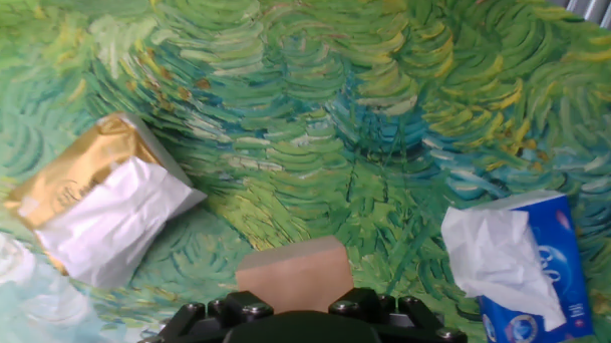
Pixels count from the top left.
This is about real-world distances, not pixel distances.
distance from the spot at column 386, row 52 to the spot at column 2, row 328 is roughly 50.9 centimetres
In camera coordinates, the spot at column 2, row 328 has a depth of 49.8 centimetres.
The vector from the spot at column 349, row 189 to the spot at column 449, row 89 has a length of 14.6 centimetres.
The spot at column 32, row 299 sits 49.4 centimetres from the camera.
The spot at column 386, row 52 lies at roughly 46.5 centimetres from the camera.
